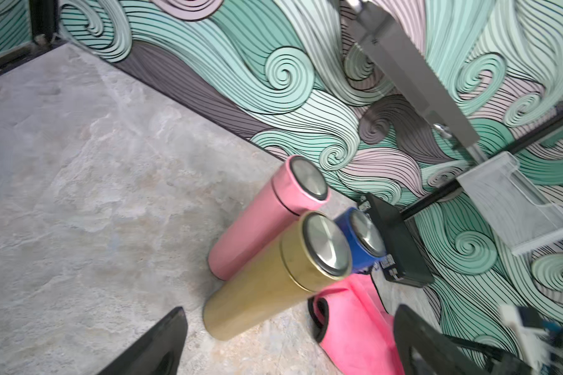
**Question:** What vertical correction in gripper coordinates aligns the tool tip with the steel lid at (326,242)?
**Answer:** The up/down offset of the steel lid at (326,242) from the tool axis, in the gripper frame, is 3.2 cm down.

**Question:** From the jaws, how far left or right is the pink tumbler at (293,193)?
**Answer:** I'd say 0.3 cm right.

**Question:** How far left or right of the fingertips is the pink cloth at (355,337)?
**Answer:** Something like 13.2 cm right.

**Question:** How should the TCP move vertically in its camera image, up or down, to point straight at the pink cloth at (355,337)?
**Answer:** Down, as the camera sees it.

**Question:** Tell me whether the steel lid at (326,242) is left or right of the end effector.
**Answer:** I'd say right.

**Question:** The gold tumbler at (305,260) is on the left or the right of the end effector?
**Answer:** Right, I think.

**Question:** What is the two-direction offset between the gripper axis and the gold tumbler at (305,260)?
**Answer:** Move the gripper 1.2 cm right and 3.6 cm down.

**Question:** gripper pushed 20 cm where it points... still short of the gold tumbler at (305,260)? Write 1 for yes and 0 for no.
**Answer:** 0

